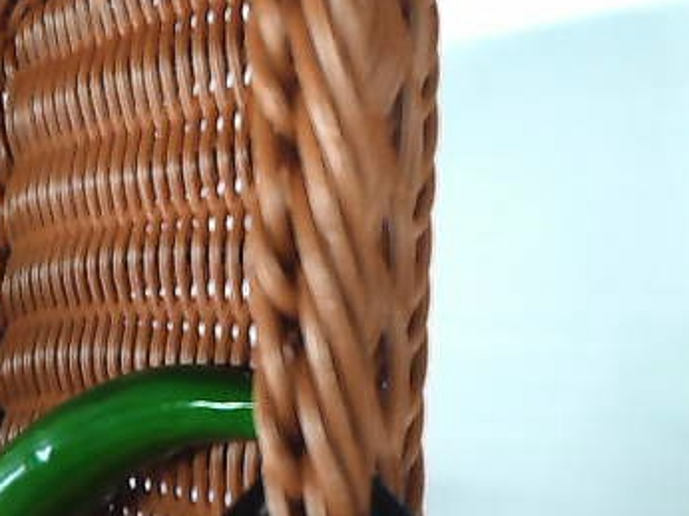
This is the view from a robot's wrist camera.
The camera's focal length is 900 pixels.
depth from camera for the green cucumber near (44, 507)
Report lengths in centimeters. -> Close to 17.6 cm.
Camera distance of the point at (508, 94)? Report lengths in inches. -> Around 15.1 in.
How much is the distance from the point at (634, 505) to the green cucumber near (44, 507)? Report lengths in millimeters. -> I'd say 189 mm.
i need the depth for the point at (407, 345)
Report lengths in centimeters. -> About 13.0 cm.
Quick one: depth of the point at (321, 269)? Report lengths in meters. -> About 0.108 m from the camera.
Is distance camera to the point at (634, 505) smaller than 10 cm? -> no
